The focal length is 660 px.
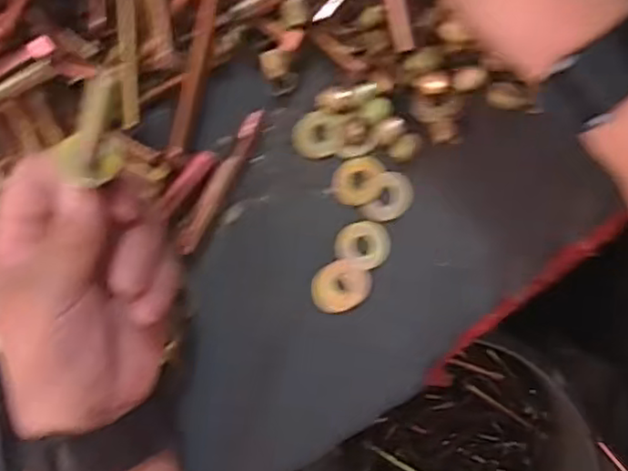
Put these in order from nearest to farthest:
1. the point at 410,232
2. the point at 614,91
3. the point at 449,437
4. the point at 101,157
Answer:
1. the point at 614,91
2. the point at 101,157
3. the point at 410,232
4. the point at 449,437

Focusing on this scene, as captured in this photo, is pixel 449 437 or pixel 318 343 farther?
pixel 449 437

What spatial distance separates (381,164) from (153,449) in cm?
17.7

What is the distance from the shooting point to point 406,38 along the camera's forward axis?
1.057 feet

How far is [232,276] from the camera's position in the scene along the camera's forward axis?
1.160ft

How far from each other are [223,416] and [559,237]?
0.650 ft

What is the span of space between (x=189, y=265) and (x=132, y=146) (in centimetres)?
6.8

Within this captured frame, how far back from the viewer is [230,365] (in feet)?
1.15

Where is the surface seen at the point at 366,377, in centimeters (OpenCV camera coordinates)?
(2.7, 7.4, 33.6)

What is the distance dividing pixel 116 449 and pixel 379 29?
0.24 metres

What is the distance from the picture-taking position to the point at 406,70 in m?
0.33

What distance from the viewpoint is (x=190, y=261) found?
354mm

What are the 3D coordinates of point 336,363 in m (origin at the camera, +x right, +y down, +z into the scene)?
(0.012, 0.067, 0.341)

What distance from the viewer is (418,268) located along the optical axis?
327mm

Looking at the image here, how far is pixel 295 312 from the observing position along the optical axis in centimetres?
34.8

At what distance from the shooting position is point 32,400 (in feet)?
0.89

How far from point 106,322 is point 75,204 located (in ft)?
0.17

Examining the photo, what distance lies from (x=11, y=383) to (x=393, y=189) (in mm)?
196

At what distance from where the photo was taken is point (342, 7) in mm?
330

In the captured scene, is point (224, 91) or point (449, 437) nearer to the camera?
point (224, 91)

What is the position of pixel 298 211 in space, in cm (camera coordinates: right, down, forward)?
(-0.8, -1.2, 35.0)

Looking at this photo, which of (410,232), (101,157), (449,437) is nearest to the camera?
(101,157)
